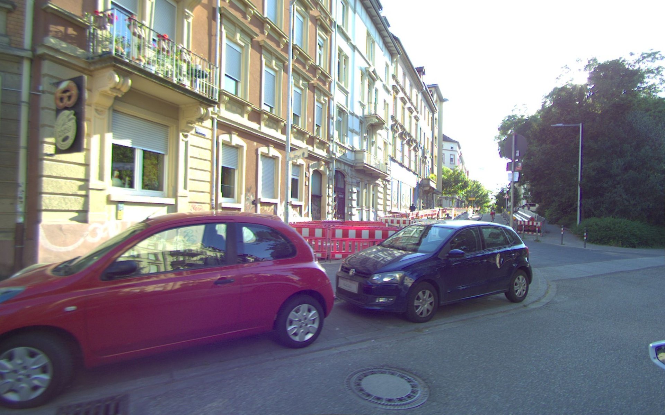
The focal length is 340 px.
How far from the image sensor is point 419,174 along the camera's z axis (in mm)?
43114

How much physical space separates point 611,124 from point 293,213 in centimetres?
2189

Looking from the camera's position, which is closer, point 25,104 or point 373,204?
point 25,104

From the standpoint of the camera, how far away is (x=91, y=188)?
7.58 meters

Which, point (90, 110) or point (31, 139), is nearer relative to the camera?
point (31, 139)

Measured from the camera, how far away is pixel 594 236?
20.0 meters

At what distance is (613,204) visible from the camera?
70.9 feet

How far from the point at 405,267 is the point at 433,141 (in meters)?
53.7

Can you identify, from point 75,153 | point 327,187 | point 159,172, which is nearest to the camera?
point 75,153

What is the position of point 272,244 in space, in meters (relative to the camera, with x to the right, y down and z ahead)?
(-0.80, 0.42, 4.37)

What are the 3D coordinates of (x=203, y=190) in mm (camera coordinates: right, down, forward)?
(-4086, -585, 10604)

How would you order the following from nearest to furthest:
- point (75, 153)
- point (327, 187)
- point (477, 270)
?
point (477, 270) → point (75, 153) → point (327, 187)

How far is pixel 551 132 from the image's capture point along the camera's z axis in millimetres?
25925

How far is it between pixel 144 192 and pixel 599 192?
26594 mm

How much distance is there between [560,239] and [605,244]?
2.08m

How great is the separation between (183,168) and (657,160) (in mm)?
29316

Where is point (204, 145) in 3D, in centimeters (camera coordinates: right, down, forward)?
(-404, -192, 1056)

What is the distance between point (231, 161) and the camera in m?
12.1

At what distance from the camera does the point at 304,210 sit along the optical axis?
16.8 meters

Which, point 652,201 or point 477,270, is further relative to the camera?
point 652,201

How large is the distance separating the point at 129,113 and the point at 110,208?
2.37 meters

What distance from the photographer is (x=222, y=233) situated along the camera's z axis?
3670 mm

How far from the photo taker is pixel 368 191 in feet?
82.8
